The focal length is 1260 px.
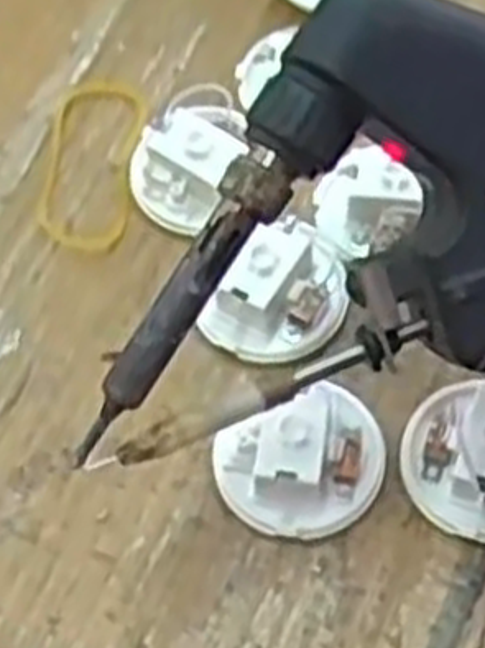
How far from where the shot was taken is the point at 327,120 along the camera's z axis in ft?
0.743

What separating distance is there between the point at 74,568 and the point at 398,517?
7.4cm

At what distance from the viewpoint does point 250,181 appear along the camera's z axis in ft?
0.753

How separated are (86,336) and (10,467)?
1.46 inches

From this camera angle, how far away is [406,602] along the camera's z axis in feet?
0.916

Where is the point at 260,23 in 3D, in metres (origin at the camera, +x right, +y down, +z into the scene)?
(0.005, -0.084, 0.350)

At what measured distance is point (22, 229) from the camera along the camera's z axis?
1.074 ft

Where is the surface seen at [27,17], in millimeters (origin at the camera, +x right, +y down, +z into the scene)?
(-62, -89, 366)

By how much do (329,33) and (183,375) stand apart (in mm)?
108

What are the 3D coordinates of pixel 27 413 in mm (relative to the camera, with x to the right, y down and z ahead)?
(-51, 21, 305)

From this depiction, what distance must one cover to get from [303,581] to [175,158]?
110mm

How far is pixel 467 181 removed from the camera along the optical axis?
0.755ft

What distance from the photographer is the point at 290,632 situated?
0.278 meters

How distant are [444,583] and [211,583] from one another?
52mm

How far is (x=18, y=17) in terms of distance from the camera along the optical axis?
1.197 ft

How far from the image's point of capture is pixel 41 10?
1.203 feet

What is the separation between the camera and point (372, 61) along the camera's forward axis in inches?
8.77

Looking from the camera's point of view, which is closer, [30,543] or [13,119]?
[30,543]
